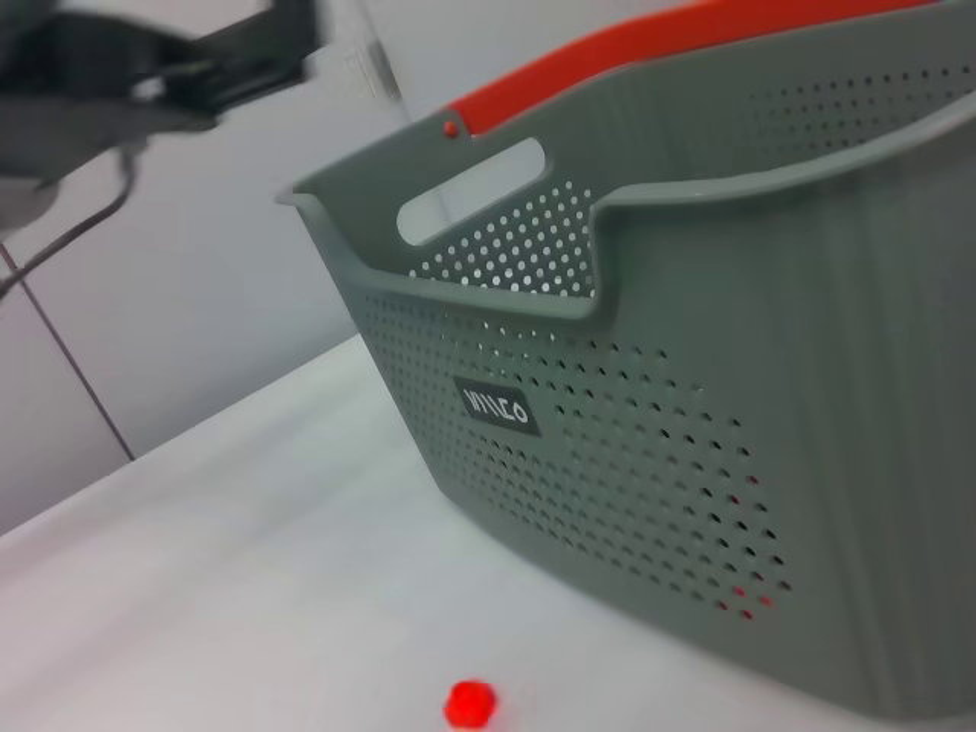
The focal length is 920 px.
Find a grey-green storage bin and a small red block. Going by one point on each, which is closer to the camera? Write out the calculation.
Grey-green storage bin: pixel (682, 366), depth ≈ 26.6 cm
Small red block: pixel (468, 708), depth ≈ 37.7 cm
Compare the depths: 26.6 < 37.7
Answer: grey-green storage bin
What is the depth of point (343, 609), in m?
0.475
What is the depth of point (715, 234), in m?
0.227
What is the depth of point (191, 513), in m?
0.641
